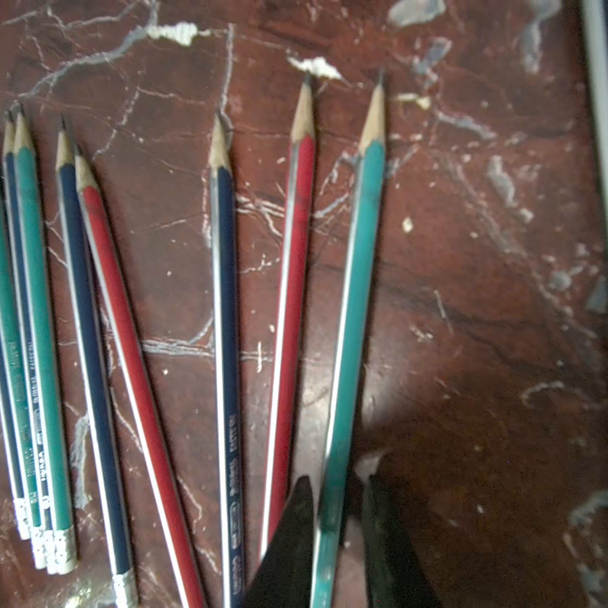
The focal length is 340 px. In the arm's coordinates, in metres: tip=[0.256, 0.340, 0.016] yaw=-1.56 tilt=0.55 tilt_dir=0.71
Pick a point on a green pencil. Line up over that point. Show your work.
Green pencil: at (358, 295)
Spot straight below the gripper: (338, 494)
Gap right in the image ≈ 0.005 m
Gap up in the image ≈ 0.052 m
Image right, in the arm's axes = (cos(yaw), sin(yaw)) = (cos(-1.56), sin(-1.56)) = (0.011, -1.000)
Image up, in the arm's axes = (-sin(yaw), cos(yaw)) = (1.000, 0.011)
Move = gap right · image right + gap up · image up = 0.005 · (0.011, -1.000) + 0.052 · (1.000, 0.011) = (0.052, -0.004) m
New position = tip + move = (0.256, 0.340) + (0.052, -0.004) = (0.308, 0.336) m
Length of the move = √(0.052² + (-0.004)²) = 0.052 m
Lined up before moving (within 0.02 m)? 0.052 ≥ 0.02, so no
